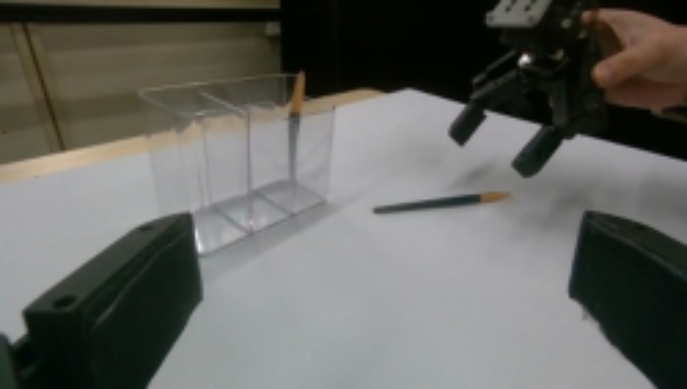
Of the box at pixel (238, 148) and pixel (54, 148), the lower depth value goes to the box at pixel (238, 148).
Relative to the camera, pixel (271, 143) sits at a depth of 26.2 cm.
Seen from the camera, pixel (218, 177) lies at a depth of 24.0 cm.
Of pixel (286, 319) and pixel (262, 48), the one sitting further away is pixel (262, 48).
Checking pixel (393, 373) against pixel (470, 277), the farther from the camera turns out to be pixel (470, 277).
